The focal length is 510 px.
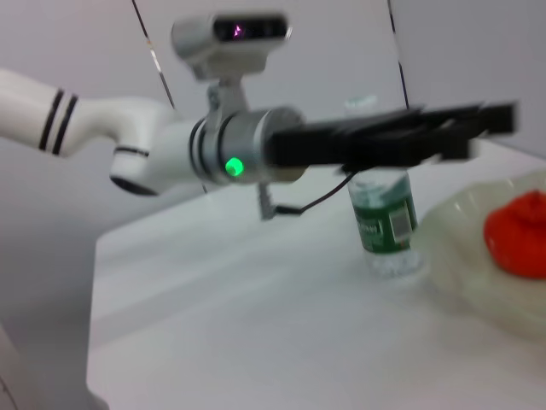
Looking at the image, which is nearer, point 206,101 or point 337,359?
point 337,359

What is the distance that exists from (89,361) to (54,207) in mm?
370

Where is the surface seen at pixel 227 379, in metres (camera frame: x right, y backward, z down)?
(-0.046, -0.461, 0.154)

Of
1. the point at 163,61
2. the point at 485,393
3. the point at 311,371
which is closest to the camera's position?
the point at 485,393

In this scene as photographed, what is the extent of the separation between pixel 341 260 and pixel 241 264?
13.1cm

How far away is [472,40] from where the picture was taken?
71.5 centimetres

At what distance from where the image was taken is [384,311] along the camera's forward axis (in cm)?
48.6

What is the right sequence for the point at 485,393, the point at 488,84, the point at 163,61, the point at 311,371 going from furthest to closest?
the point at 163,61 > the point at 488,84 > the point at 311,371 > the point at 485,393

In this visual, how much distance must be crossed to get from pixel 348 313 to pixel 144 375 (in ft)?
0.670

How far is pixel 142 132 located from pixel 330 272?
9.90 inches

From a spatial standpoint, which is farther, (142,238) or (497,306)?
(142,238)

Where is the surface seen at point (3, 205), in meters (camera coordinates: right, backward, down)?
(-0.427, -0.811, -0.001)

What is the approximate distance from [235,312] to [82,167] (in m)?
0.425

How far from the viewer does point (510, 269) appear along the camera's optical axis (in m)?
0.469

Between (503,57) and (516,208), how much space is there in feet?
0.963

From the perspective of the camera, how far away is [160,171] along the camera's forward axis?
1.483 feet

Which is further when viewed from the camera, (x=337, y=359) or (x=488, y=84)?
(x=488, y=84)

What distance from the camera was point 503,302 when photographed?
381 millimetres

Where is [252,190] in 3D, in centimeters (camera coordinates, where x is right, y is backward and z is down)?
(-4.3, -85.5, -2.6)

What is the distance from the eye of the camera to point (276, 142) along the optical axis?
372 millimetres

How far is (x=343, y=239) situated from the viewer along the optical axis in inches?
24.78

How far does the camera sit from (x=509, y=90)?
682 mm

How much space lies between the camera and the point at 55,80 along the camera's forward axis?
0.778 metres
